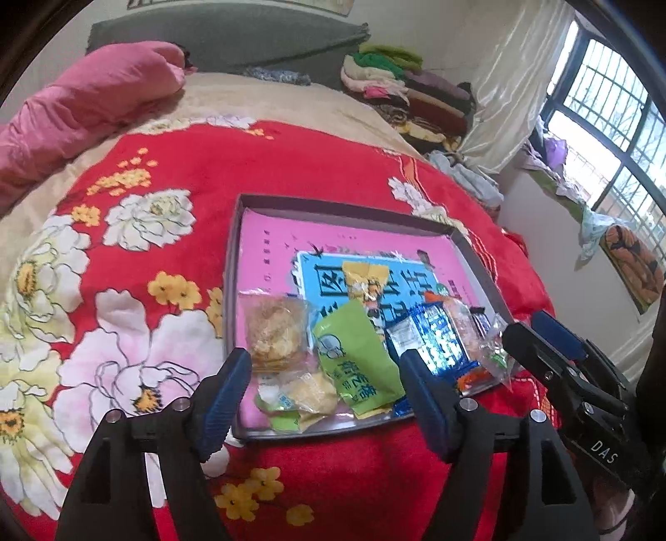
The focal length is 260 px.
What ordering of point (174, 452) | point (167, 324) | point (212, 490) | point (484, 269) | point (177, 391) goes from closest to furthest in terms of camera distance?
point (174, 452) → point (212, 490) → point (177, 391) → point (167, 324) → point (484, 269)

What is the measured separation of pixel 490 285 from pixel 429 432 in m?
0.278

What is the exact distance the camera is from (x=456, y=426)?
0.215 ft

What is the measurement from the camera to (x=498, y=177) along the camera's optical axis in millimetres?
1437

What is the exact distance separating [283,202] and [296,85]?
55.13 inches

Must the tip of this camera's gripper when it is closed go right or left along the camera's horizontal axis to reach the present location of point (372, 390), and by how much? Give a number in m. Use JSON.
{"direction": "right", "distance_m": 0.030}

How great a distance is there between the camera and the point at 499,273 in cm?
33.4

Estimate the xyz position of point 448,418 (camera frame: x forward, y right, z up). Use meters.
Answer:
(0.068, 0.039, -0.043)

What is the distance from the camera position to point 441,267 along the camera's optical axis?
31.0 centimetres

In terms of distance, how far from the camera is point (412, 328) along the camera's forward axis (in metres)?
0.179

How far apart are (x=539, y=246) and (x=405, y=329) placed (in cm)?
171.6

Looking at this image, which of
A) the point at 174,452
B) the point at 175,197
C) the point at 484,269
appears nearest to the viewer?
the point at 174,452

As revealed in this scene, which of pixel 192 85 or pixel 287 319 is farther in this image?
pixel 192 85

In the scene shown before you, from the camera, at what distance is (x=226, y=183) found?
0.965 feet

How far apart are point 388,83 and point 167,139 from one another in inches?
59.32

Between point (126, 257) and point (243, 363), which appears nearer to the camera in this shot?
point (243, 363)

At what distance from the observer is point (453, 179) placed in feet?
4.205

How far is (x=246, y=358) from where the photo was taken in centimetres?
10.8

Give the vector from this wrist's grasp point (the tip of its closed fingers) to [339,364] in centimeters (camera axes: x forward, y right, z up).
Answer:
(2.2, 0.8, -1.4)

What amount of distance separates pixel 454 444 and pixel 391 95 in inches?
68.74

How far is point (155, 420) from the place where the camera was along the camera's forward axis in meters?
0.063

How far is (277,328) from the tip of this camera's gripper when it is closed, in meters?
0.045

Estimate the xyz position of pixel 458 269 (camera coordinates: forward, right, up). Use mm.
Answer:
(315, 175, 21)

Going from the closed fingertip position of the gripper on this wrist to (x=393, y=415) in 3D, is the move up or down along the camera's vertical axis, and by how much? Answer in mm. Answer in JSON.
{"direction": "down", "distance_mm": 58}

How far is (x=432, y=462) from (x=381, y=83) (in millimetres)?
1774

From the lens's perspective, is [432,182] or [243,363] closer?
[243,363]

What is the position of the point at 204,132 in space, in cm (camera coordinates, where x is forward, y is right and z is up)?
(37.0, -22.6, 27.7)
